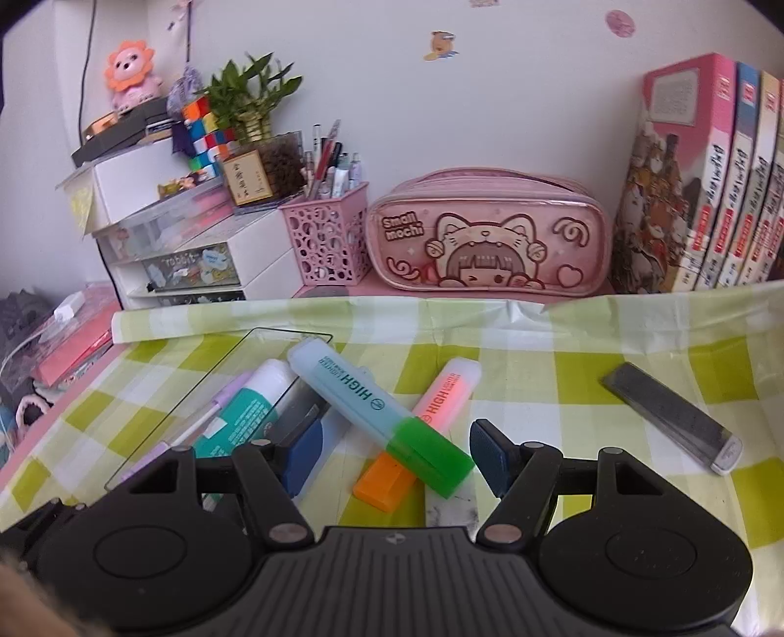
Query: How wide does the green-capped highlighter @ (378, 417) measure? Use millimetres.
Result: About 22 mm.
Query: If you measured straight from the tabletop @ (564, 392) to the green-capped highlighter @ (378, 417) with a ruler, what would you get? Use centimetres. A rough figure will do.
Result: The distance is about 13 cm.
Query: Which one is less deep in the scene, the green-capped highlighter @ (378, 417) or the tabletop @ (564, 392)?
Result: I'd say the green-capped highlighter.
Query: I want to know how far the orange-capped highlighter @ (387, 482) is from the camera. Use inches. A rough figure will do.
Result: It's about 7 in away.
